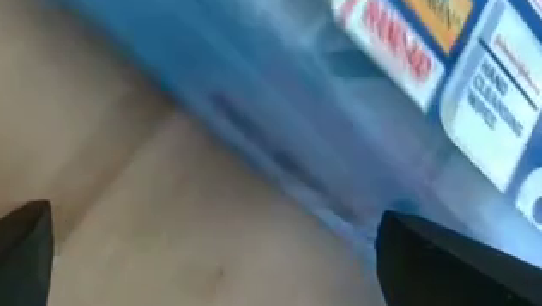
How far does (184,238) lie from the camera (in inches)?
4.90

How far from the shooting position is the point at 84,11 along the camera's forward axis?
0.107 metres

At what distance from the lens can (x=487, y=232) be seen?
0.127m

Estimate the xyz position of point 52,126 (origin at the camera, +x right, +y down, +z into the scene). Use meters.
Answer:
(-0.043, -0.005, 0.105)

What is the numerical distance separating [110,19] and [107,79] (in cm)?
1.3

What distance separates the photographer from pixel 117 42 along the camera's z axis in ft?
0.365

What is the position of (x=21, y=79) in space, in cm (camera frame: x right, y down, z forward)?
(-4.8, -1.4, 10.0)

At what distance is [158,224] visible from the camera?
120mm

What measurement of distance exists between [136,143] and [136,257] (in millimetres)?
24

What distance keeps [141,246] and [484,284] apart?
2.62 inches

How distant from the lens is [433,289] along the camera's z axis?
3.70 inches

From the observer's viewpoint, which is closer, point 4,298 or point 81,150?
point 4,298

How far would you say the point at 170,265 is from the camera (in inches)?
4.83

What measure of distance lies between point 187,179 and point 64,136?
3.0 centimetres

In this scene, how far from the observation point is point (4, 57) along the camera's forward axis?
98mm

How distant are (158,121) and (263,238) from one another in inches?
1.57

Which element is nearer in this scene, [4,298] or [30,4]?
[4,298]

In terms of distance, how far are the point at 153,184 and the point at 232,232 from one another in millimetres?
24

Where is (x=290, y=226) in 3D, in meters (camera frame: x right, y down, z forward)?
(0.004, 0.018, 0.143)

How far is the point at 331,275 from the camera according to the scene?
152 mm
